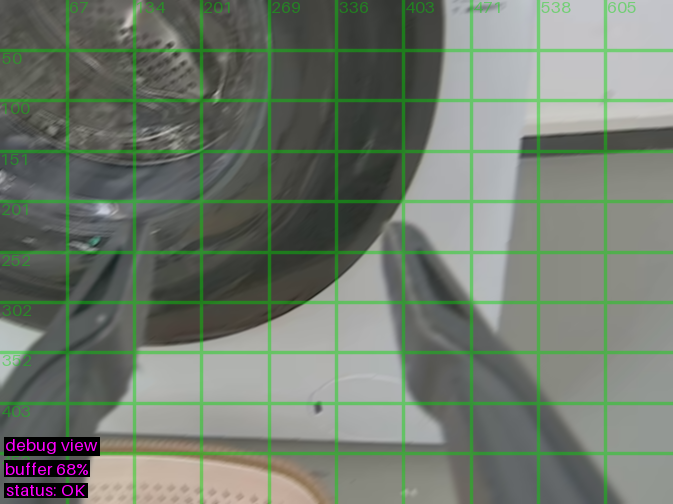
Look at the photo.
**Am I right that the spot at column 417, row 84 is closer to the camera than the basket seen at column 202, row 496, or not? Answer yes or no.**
Yes

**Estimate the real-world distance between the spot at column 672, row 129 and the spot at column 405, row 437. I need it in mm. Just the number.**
786

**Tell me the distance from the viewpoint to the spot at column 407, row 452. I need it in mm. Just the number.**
661

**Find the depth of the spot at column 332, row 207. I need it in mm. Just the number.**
385

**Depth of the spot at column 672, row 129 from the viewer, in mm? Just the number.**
1071

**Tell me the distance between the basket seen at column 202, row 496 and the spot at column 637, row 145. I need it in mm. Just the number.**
953

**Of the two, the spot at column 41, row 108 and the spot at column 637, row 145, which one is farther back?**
spot at column 637, row 145

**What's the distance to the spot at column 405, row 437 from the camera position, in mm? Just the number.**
635

